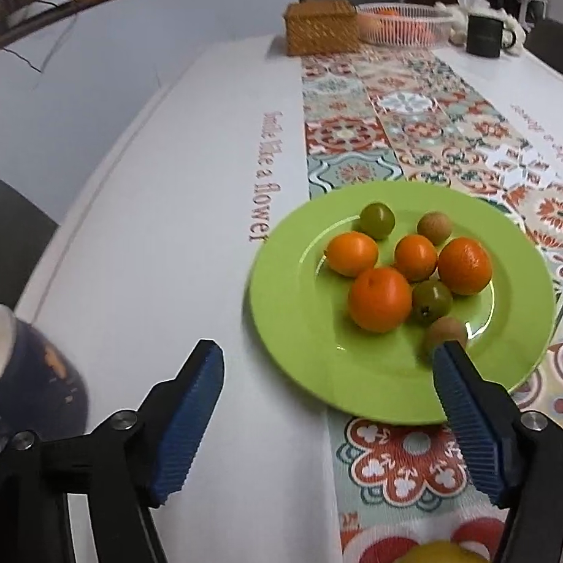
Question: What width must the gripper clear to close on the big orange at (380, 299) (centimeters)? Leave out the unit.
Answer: 4.0

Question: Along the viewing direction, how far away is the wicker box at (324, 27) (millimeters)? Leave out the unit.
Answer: 689

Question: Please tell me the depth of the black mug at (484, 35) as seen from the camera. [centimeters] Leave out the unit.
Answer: 68.4

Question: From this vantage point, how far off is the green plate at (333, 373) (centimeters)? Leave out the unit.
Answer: 21.1

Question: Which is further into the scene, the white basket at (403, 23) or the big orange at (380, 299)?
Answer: white basket

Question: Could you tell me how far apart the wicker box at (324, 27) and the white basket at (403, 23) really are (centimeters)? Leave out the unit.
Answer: 17.7

